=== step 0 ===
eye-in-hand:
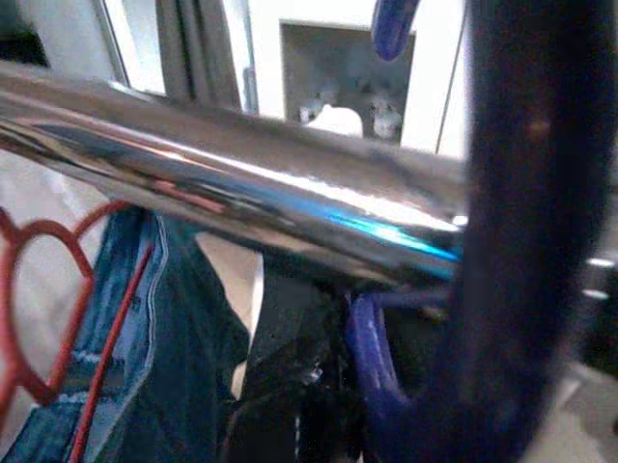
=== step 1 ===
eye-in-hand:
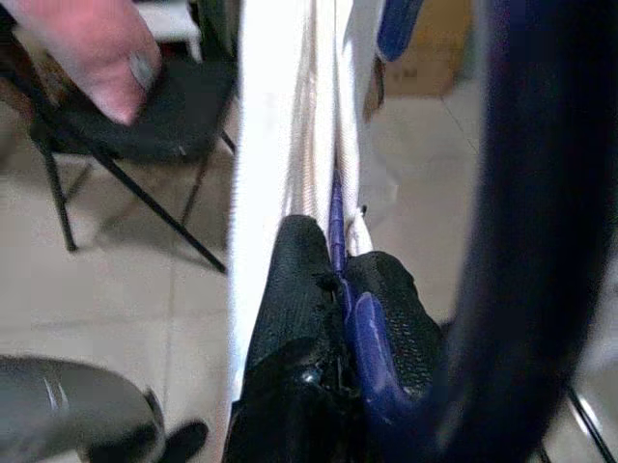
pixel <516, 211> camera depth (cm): 5.5
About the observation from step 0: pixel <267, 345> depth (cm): 6.4
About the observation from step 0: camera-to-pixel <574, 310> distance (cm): 5.5
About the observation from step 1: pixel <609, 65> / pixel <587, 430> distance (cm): 107.3
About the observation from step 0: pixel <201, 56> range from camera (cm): 108.6
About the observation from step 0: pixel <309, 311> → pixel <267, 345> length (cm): 0.9
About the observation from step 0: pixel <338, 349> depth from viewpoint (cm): 6.5
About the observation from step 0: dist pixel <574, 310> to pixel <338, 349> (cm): 3.6
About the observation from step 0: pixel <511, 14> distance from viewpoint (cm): 5.1
